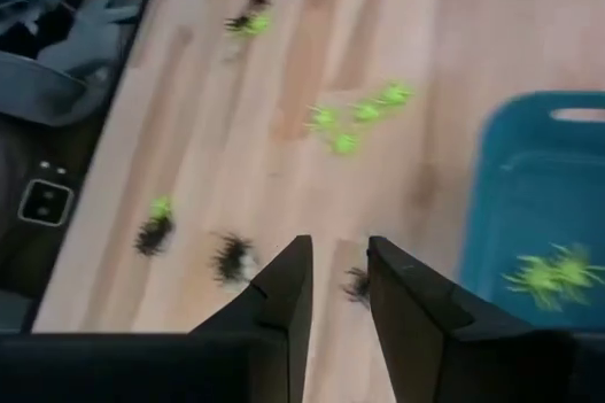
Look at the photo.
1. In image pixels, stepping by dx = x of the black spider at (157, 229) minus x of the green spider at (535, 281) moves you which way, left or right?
left
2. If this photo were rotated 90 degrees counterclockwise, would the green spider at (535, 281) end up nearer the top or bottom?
top
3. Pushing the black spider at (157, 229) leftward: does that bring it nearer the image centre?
no
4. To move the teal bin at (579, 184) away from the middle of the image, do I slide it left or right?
right
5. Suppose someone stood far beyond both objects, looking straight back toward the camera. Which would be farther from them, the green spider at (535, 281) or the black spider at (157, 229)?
the green spider
